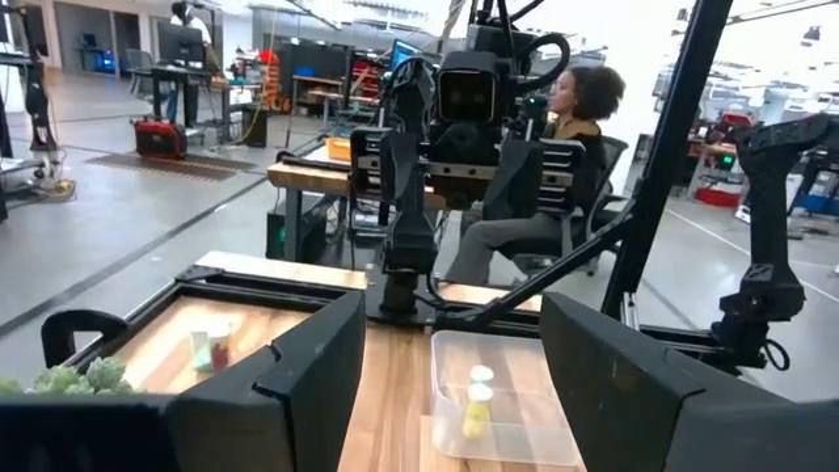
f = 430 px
- jaws-to-white cap near <481, 374> translation: right: 0.059 meters, then down: 0.264 meters, then forward: 0.319 meters
- sideways alignment to the small bottle near <476, 418>: right: 0.048 meters
- the small bottle near <476, 418> distance along gripper axis: 0.272 meters
